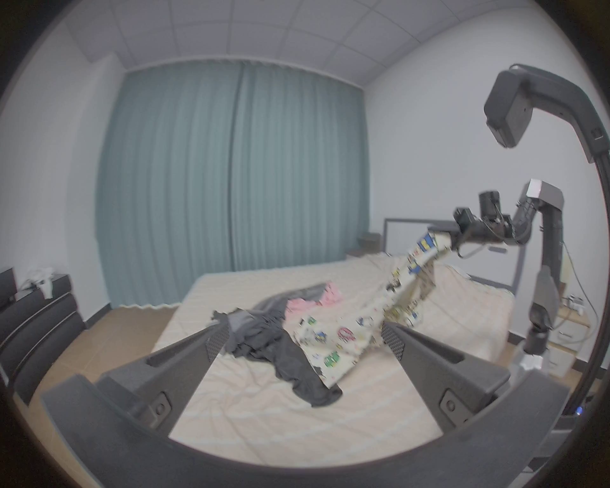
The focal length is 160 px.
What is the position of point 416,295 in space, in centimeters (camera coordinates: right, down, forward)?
(27.3, 12.7, 34.2)

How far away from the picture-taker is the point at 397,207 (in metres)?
1.711

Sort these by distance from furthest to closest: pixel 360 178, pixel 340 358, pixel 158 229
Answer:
pixel 360 178
pixel 158 229
pixel 340 358

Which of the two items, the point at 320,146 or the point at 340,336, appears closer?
the point at 340,336

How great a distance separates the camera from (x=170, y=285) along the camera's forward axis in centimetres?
137.3

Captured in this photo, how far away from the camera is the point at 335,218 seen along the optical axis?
1.944 meters

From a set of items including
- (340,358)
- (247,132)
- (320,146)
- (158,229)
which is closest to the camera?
(340,358)

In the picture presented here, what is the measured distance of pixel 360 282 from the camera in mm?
1112

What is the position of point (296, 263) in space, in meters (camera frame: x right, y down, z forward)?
(-0.088, 0.227, 1.838)

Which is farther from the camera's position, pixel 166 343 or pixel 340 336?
pixel 166 343

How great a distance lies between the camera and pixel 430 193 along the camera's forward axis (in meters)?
1.306

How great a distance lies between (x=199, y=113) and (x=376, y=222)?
244.1 centimetres

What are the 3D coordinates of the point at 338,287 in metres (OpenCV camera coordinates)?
(0.232, 0.290, 1.065)

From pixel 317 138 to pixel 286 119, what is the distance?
430 mm

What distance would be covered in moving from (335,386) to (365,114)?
9.469 feet

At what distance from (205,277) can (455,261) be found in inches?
83.04

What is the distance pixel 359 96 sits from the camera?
6.124 feet

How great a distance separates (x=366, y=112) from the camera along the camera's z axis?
1.914m

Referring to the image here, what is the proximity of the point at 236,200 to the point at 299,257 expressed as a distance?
35.31 inches

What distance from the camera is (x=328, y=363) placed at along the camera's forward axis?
0.391m

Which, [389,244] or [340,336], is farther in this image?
[389,244]

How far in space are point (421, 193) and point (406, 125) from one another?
2.635 feet

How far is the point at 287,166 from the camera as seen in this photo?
1653 millimetres
